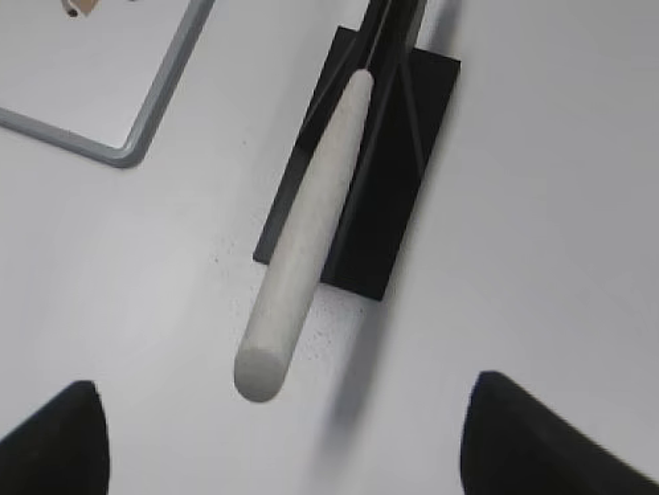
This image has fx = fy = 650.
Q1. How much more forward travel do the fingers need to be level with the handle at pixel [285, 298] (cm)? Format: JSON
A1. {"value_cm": 9.8}

